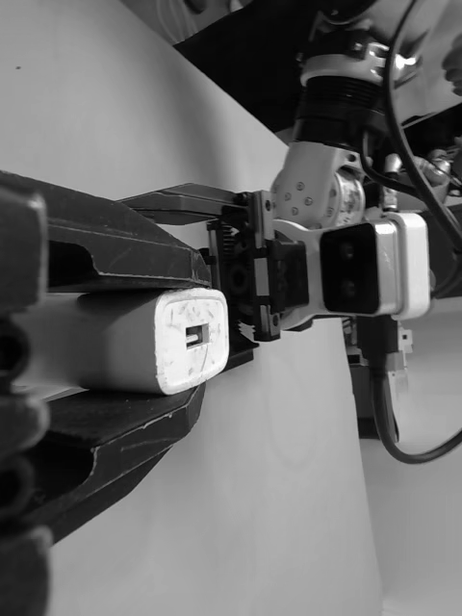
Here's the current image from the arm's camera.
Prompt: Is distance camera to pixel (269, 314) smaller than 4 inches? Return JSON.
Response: {"estimate": false}

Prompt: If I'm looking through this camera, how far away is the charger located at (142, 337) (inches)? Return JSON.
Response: {"estimate_in": 2.9}

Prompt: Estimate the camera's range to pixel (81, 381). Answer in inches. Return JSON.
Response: {"estimate_in": 3.2}

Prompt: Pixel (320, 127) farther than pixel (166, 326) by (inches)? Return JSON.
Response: {"estimate_in": 6.9}

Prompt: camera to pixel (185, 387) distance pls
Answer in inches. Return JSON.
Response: {"estimate_in": 3.1}

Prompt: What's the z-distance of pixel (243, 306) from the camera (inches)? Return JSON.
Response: {"estimate_in": 7.6}

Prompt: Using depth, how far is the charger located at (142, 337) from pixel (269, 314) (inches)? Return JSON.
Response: {"estimate_in": 4.5}

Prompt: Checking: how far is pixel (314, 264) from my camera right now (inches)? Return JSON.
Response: {"estimate_in": 7.6}

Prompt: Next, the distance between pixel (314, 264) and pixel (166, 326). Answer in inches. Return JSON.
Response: {"estimate_in": 5.3}

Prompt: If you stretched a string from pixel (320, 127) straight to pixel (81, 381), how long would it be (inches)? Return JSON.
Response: {"estimate_in": 9.2}

